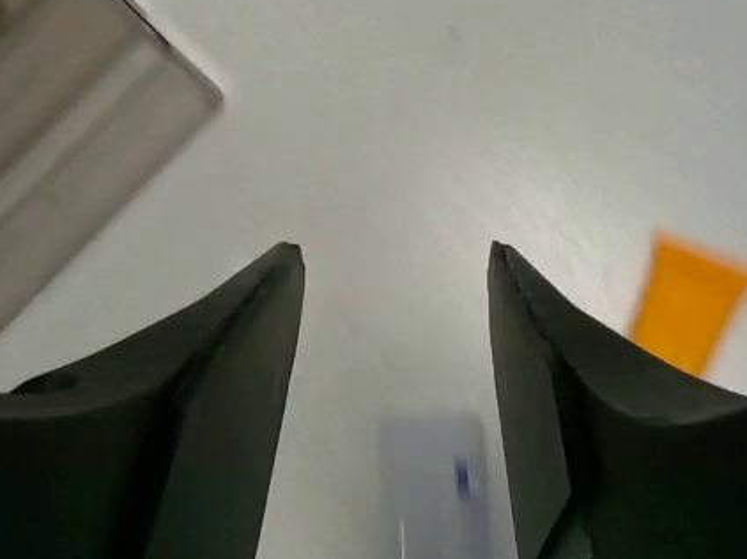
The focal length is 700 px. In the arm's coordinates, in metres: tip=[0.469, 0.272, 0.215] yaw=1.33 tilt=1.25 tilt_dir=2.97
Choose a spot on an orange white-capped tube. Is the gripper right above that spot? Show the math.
Orange white-capped tube: pixel (689, 306)
Where the gripper would land: (487, 360)
Gap right in the picture ≈ 0.091 m
Gap up in the picture ≈ 0.020 m
Picture right, in the arm's axes = (cos(yaw), sin(yaw)) = (cos(1.33), sin(1.33)) = (0.238, 0.971)
Picture up, in the arm's axes = (-sin(yaw), cos(yaw)) = (-0.971, 0.238)
Move = gap right × picture right + gap up × picture up = 0.091 × (0.238, 0.971) + 0.020 × (-0.971, 0.238) = (0.002, 0.093) m
Target = tip + move = (0.469, 0.272) + (0.002, 0.093) = (0.471, 0.365) m
Distance to move = √(0.002² + 0.093²) = 0.093 m
Lined up (within 0.02 m)? 0.093 ≥ 0.02, so no
